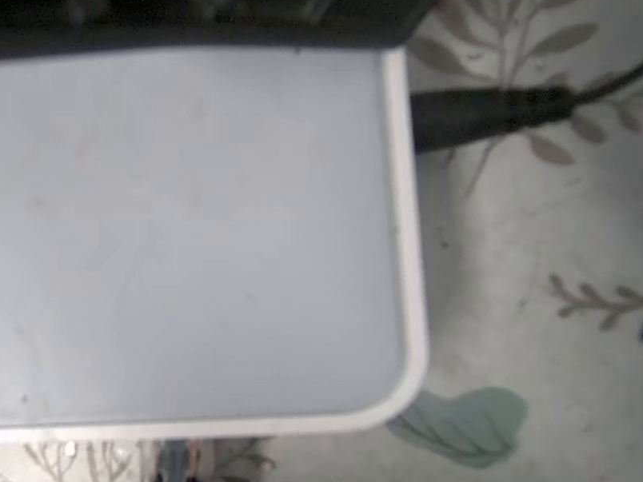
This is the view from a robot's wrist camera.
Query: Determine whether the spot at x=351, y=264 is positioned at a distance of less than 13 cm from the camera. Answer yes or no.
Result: yes
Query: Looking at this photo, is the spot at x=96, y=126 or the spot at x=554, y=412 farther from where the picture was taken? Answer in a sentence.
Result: Looking at the spot at x=96, y=126 and the spot at x=554, y=412, the one further back is the spot at x=554, y=412.
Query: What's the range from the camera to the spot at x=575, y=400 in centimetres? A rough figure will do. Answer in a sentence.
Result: Looking through the camera, the spot at x=575, y=400 is about 10 cm away.
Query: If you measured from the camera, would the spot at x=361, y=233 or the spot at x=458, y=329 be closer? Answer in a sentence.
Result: Between the spot at x=458, y=329 and the spot at x=361, y=233, the nearer to the camera turns out to be the spot at x=361, y=233.
